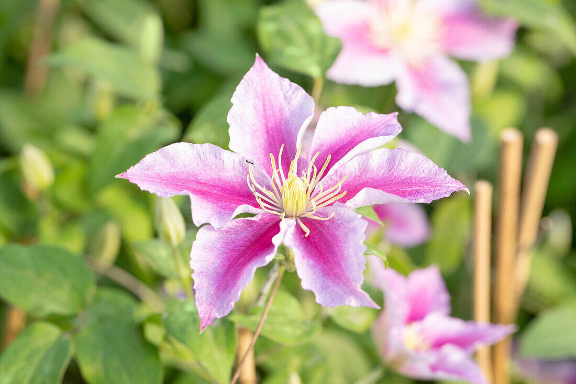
[INFO] estimated width of the pink and white petal at [200, 180] (centimeters): 2.9
[INFO] estimated width of the clematis flower at [288, 192] (centimeters): 11.4
[INFO] width (the flower center at [296, 190]) (centimeters): 3.6
[INFO] the green leaf at [110, 67] or the pink and white petal at [200, 180] farther away: green leaf
[INFO] the bamboo stake at [483, 266] distance from lens (centimeters): 45.2
